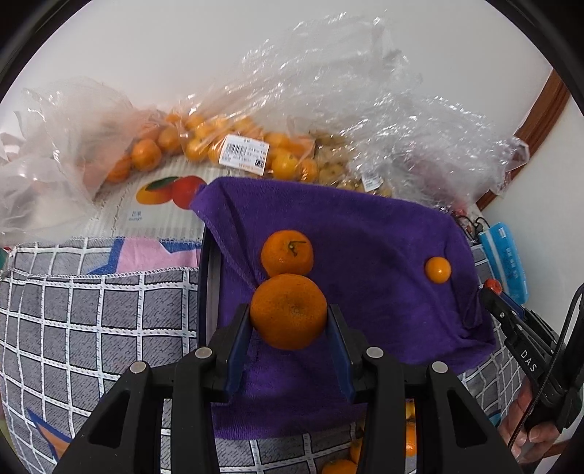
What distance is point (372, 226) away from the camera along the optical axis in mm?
243

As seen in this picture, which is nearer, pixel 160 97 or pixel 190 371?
pixel 190 371

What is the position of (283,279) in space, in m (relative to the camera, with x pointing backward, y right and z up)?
(-0.114, -0.002, -0.013)

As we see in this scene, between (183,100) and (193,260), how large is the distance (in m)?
0.225

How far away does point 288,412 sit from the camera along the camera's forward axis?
0.425 feet

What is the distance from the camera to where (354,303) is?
197 millimetres

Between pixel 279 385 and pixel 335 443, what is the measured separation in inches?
3.00

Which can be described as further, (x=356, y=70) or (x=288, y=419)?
(x=356, y=70)

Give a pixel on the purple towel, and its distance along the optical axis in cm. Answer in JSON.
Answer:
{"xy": [365, 233], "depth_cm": 23.8}

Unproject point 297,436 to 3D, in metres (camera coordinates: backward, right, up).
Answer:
(-0.132, 0.007, -0.143)

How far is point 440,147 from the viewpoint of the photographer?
207mm

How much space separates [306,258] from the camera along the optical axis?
0.557 ft

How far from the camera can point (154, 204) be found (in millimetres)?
199

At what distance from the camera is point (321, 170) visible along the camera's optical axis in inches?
10.09

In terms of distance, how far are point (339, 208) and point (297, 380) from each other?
17.0 centimetres

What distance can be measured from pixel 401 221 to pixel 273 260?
0.575 ft

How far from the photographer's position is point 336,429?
13.9cm

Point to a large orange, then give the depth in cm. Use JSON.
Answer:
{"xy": [288, 310], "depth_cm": 10.2}

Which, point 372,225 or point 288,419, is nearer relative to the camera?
point 288,419
